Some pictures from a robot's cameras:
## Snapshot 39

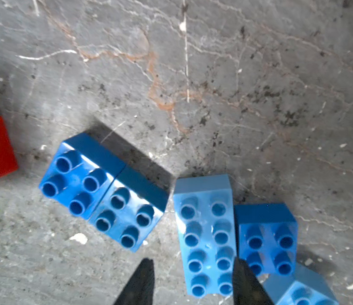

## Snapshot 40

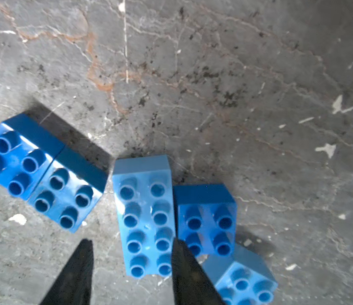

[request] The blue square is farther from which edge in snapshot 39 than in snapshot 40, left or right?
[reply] left
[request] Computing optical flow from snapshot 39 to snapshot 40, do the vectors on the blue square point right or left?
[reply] left
